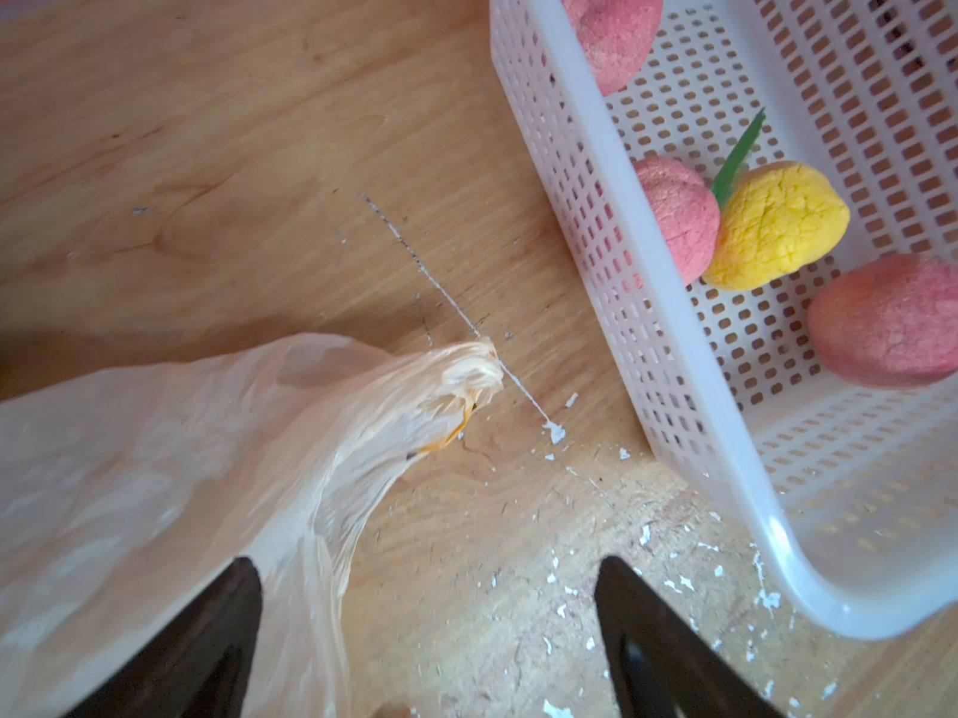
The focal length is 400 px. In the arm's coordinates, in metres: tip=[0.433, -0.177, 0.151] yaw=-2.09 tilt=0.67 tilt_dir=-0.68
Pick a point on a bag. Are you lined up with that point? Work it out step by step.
Bag: pixel (59, 533)
Going straight down, the gripper lands at: (399, 495)
Offset right in the image ≈ -0.140 m
Offset up in the image ≈ -0.005 m
Image right, in the arm's axes = (cos(yaw), sin(yaw)) = (cos(-2.09), sin(-2.09)) = (-0.496, -0.868)
Image up, in the arm's axes = (-sin(yaw), cos(yaw)) = (0.868, -0.496)
Move = offset right · image right + offset up · image up = -0.140 · (-0.496, -0.868) + (-0.005) · (0.868, -0.496) = (0.065, 0.124) m
Goal = tip + move = (0.433, -0.177) + (0.065, 0.124) = (0.498, -0.053) m
Length of the move = √(0.065² + 0.124²) = 0.140 m
Lined up (within 0.02 m)? 0.140 ≥ 0.02, so no
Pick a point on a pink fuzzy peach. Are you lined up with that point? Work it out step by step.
Pink fuzzy peach: pixel (898, 321)
Going straight down, the gripper lands at: (399, 495)
Offset right in the image ≈ 0.256 m
Offset up in the image ≈ 0.083 m
Image right, in the arm's axes = (cos(yaw), sin(yaw)) = (cos(-2.09), sin(-2.09)) = (-0.496, -0.868)
Image up, in the arm's axes = (-sin(yaw), cos(yaw)) = (0.868, -0.496)
Move = offset right · image right + offset up · image up = 0.256 · (-0.496, -0.868) + 0.083 · (0.868, -0.496) = (-0.055, -0.263) m
Goal = tip + move = (0.433, -0.177) + (-0.055, -0.263) = (0.378, -0.440) m
Length of the move = √((-0.055)² + (-0.263)²) = 0.269 m
Lined up (within 0.02 m)? 0.269 ≥ 0.02, so no
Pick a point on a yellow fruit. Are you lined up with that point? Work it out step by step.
Yellow fruit: pixel (783, 216)
Going straight down, the gripper lands at: (399, 495)
Offset right in the image ≈ 0.187 m
Offset up in the image ≈ 0.130 m
Image right, in the arm's axes = (cos(yaw), sin(yaw)) = (cos(-2.09), sin(-2.09)) = (-0.496, -0.868)
Image up, in the arm's axes = (-sin(yaw), cos(yaw)) = (0.868, -0.496)
Move = offset right · image right + offset up · image up = 0.187 · (-0.496, -0.868) + 0.130 · (0.868, -0.496) = (0.020, -0.227) m
Goal = tip + move = (0.433, -0.177) + (0.020, -0.227) = (0.453, -0.404) m
Length of the move = √(0.020² + (-0.227)²) = 0.228 m
Lined up (within 0.02 m)? 0.228 ≥ 0.02, so no
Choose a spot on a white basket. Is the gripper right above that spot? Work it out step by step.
White basket: pixel (855, 475)
Going straight down, the gripper lands at: (399, 495)
Offset right in the image ≈ 0.218 m
Offset up in the image ≈ 0.010 m
Image right, in the arm's axes = (cos(yaw), sin(yaw)) = (cos(-2.09), sin(-2.09)) = (-0.496, -0.868)
Image up, in the arm's axes = (-sin(yaw), cos(yaw)) = (0.868, -0.496)
Move = offset right · image right + offset up · image up = 0.218 · (-0.496, -0.868) + 0.010 · (0.868, -0.496) = (-0.099, -0.194) m
Goal = tip + move = (0.433, -0.177) + (-0.099, -0.194) = (0.334, -0.371) m
Length of the move = √((-0.099)² + (-0.194)²) = 0.218 m
Lined up (within 0.02 m)? 0.218 ≥ 0.02, so no
